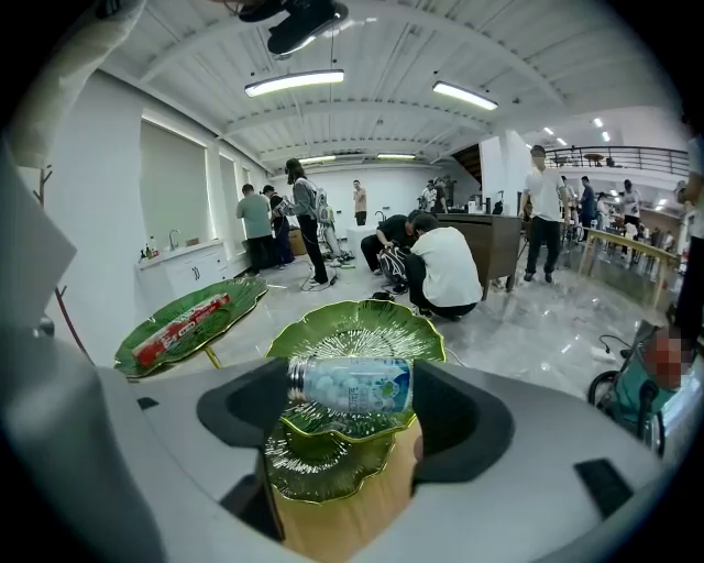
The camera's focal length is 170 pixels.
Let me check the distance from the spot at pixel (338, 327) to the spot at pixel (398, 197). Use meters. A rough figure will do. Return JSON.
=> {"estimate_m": 5.8}
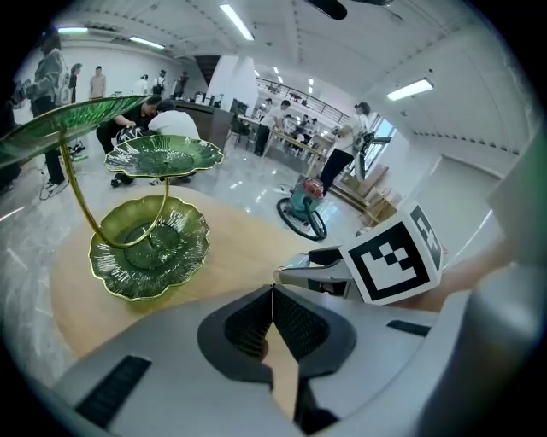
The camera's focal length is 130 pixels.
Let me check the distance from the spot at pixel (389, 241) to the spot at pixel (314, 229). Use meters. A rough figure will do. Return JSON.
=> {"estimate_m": 1.1}
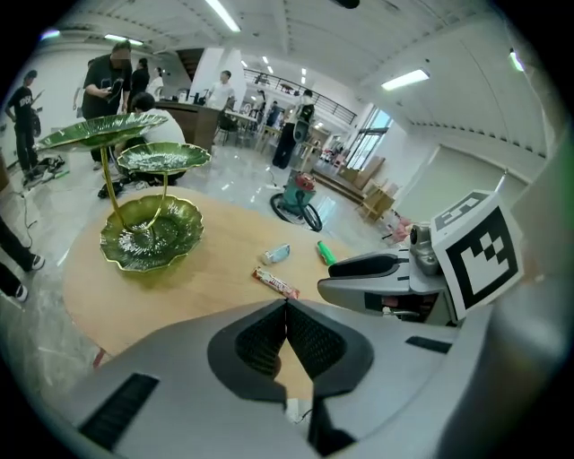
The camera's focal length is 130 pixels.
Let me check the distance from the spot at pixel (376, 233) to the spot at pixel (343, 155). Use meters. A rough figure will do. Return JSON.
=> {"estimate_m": 4.3}
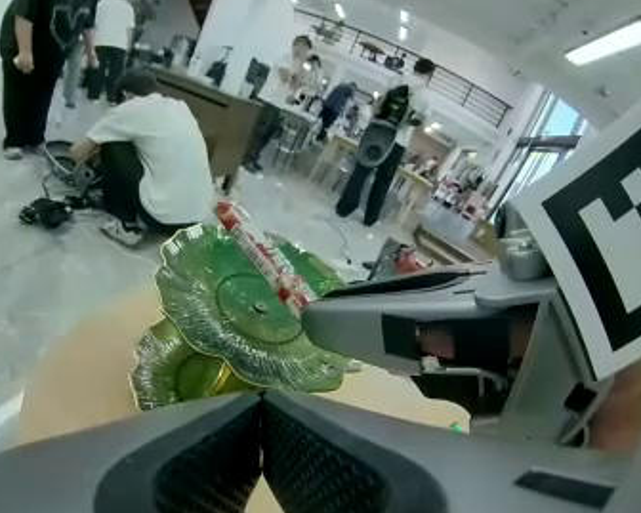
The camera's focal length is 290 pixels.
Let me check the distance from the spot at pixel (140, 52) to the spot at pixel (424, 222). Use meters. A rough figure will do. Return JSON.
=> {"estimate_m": 5.0}
